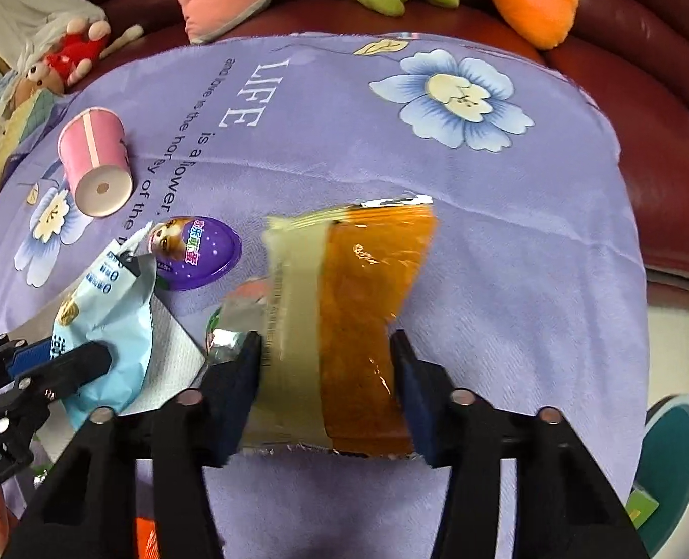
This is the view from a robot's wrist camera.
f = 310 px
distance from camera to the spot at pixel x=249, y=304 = 12.3 cm
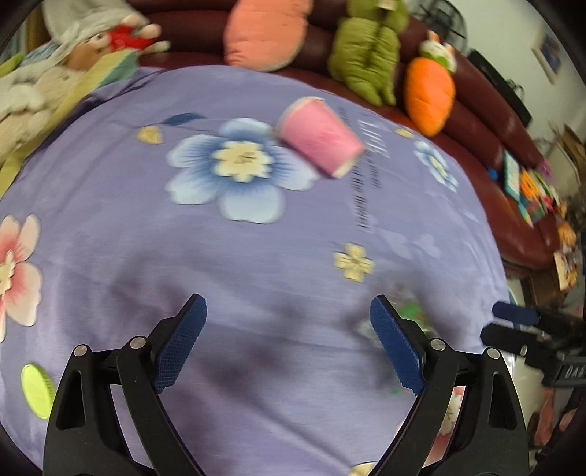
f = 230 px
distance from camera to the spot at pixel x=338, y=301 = 18.1 cm
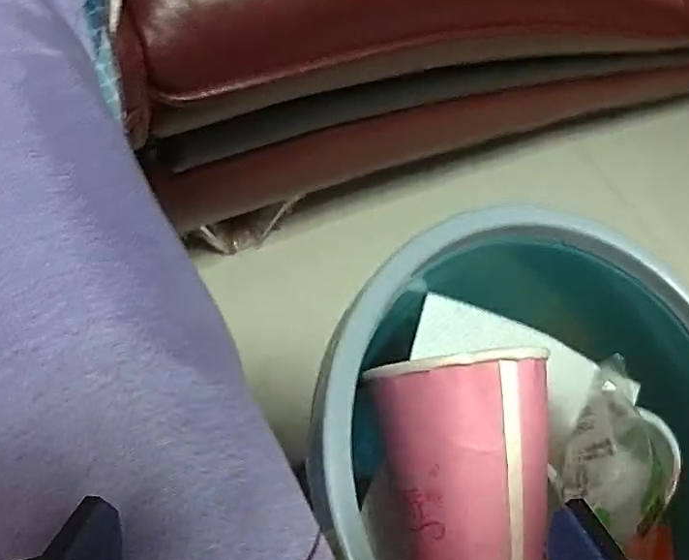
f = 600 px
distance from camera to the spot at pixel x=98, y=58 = 31.0 cm
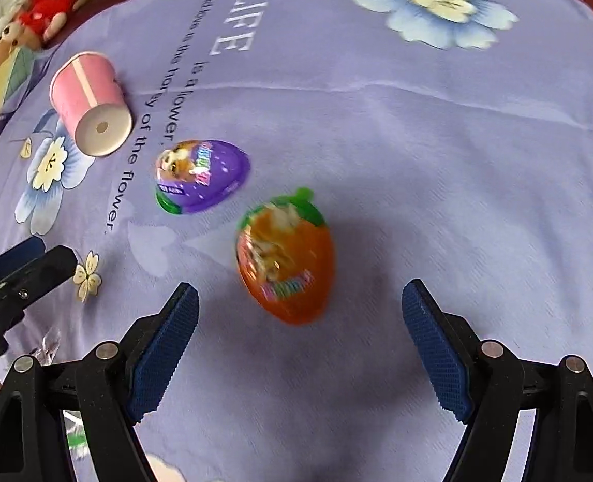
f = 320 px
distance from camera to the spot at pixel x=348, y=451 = 12.9 cm
